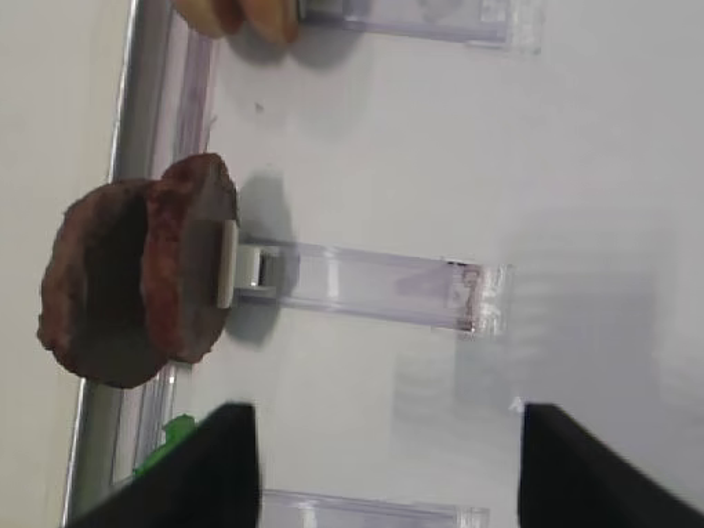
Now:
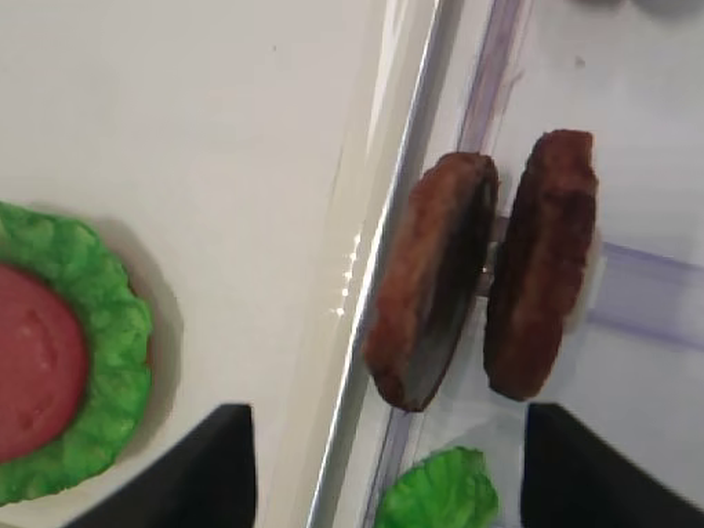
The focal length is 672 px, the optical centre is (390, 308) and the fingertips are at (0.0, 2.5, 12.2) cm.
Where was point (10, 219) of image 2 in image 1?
out of view
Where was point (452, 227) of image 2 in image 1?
[94, 230]
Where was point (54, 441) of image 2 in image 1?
out of view
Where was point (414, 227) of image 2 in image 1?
[60, 232]
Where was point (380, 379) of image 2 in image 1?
[54, 350]
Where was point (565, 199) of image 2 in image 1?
[161, 197]
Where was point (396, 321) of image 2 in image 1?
[53, 302]
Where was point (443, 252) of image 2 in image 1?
[85, 249]
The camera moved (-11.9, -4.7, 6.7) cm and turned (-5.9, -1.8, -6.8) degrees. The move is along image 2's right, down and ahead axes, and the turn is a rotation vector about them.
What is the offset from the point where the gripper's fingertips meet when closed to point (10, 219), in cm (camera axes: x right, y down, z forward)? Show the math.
In image 1: out of view, so can't triangulate
Depth by eye ≈ 26.2 cm
Right of the camera ≈ -14.6 cm
Down from the camera ≈ -3.5 cm
Offset = (right, down, depth) − fingertips = (-14.6, -3.5, 26.2) − (0.0, 2.5, 12.2) = (-14.6, -6.0, 14.0) cm
Between the fingers? no
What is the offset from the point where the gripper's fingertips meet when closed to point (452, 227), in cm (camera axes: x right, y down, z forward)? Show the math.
In image 1: (94, 230)
Lens distortion: small
With the camera's turn undone = (94, 230) rotated by (5.9, 1.8, 6.8) degrees = (129, 127)
Shift in x = 129 − 452 = -323 px
Pixels from centre = 129 − 390 = -261 px
Depth = (focal length × move right − pixels from centre × move ahead) ÷ shift = (672 × (-11.9) − (-261) × 6.7) ÷ (-323) = (-7996.8 − (-1748.7)) ÷ (-323) = -6248.1 ÷ (-323) = 19.3 cm
Right of the camera = (x − centre x) × depth ÷ focal length = (452 − 390) × 19.3 ÷ 672 = 1.8 cm
Down from the camera = (y − centre y) × depth ÷ focal length = (227 − 308) × 19.3 ÷ 672 = -2.3 cm
Offset = (right, down, depth) − fingertips = (1.8, -2.3, 19.3) − (0.0, 2.5, 12.2) = (1.8, -4.8, 7.1) cm
Between the fingers? no
